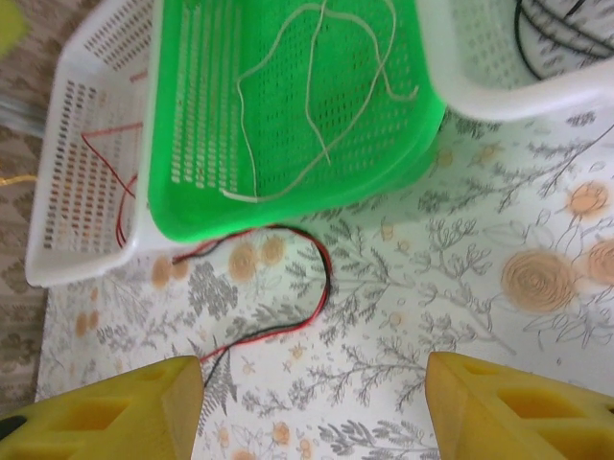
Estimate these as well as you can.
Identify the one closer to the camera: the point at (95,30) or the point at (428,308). the point at (428,308)
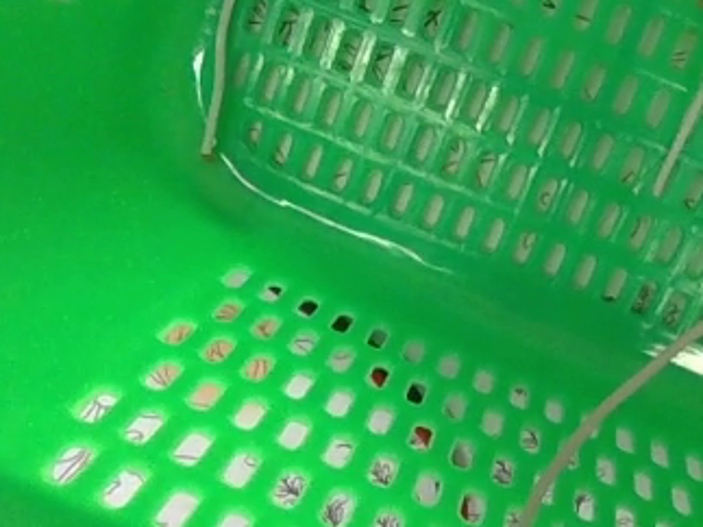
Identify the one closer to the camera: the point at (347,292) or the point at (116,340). the point at (116,340)
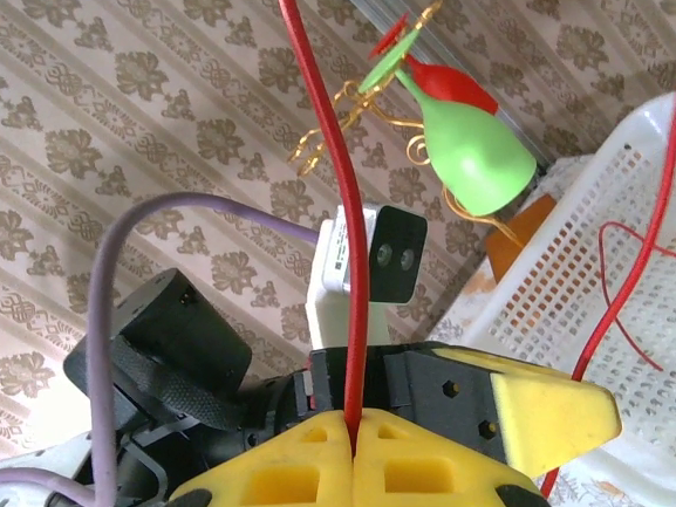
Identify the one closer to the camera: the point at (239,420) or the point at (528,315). the point at (239,420)
